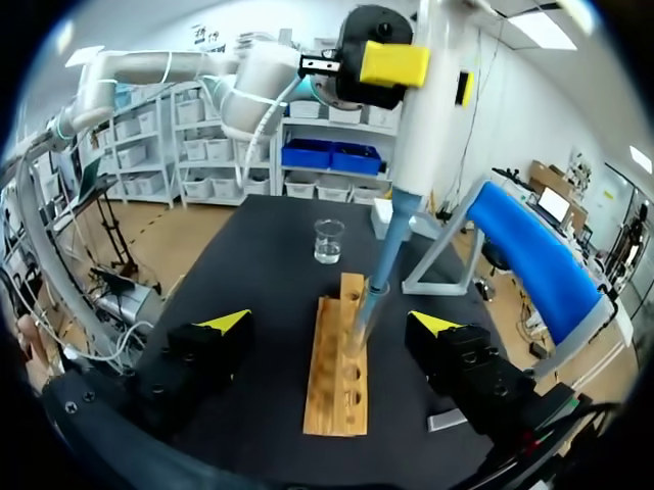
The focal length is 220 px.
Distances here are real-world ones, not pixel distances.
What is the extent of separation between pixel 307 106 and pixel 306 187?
0.754 metres

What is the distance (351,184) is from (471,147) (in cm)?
155.9

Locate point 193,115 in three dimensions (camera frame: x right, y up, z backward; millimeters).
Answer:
(-1344, 1199, -1535)

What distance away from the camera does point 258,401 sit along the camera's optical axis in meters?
0.226

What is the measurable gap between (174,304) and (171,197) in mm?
2446

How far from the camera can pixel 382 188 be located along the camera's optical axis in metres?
2.274

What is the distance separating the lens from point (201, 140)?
1.725 m

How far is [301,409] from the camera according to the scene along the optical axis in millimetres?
226

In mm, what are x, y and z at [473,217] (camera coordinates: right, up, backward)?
(228, 33, -291)

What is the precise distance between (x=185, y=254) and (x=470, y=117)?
10.481 feet

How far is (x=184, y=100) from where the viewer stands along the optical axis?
5.643ft

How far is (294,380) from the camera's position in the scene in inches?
10.40

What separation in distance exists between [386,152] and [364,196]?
60.3cm

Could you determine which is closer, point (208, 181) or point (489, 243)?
point (489, 243)

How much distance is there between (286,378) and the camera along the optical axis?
26.5cm

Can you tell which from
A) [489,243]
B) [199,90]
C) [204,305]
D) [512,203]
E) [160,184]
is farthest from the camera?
[160,184]

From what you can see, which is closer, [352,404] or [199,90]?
[352,404]

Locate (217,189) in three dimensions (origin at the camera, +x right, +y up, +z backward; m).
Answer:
(-1.200, 0.518, -2.005)

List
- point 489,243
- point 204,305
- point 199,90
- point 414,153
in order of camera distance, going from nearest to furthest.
point 414,153 → point 204,305 → point 489,243 → point 199,90

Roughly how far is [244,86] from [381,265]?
0.309 metres

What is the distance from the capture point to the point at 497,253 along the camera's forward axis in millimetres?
1289

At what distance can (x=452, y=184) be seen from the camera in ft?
7.456

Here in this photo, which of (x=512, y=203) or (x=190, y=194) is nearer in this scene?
(x=512, y=203)
